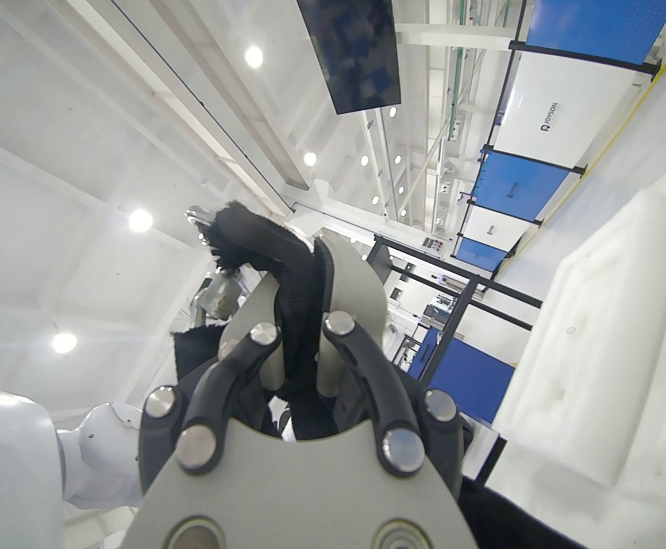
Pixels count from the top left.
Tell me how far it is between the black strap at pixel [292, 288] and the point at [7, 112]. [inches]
Around 141.2 inches.
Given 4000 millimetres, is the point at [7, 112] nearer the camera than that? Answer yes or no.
Yes.
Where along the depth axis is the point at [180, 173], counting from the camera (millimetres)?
Around 3410 millimetres.
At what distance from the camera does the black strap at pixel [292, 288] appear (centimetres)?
Around 10.5 centimetres.
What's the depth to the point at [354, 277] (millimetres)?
Around 103 millimetres.
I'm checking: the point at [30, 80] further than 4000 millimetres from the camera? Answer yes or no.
No.
